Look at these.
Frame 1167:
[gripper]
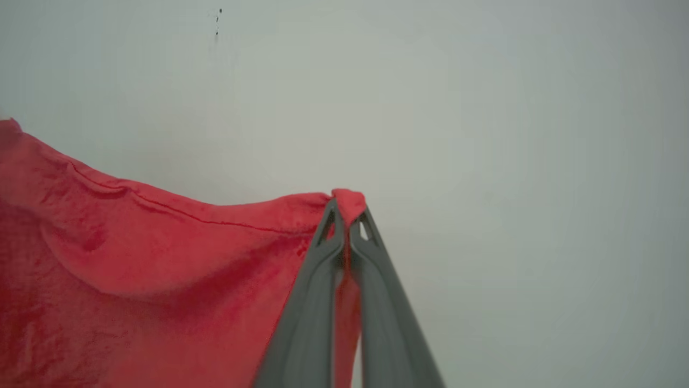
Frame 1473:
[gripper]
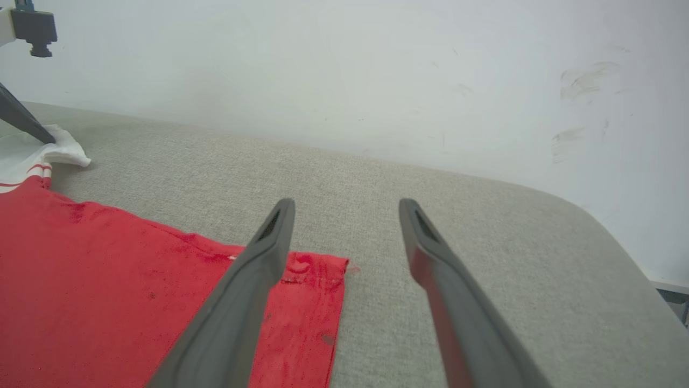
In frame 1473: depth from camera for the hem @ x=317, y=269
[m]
0.187
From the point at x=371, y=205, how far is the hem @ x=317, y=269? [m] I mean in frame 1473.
0.099
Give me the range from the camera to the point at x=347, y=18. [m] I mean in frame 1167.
0.410
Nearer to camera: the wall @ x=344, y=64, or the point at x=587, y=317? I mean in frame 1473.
point at x=587, y=317
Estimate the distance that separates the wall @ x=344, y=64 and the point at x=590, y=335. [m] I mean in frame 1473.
0.467
